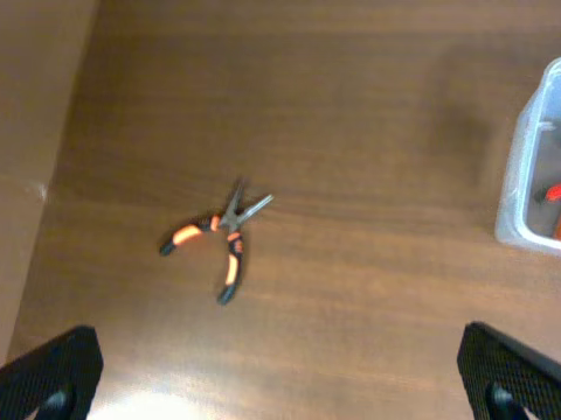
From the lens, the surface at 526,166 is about 35.6 cm away.
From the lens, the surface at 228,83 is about 55.1 cm away.
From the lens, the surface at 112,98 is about 59.0 cm away.
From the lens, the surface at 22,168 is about 53.7 cm away.
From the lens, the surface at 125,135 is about 56.9 cm away.
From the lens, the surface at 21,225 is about 54.3 cm away.
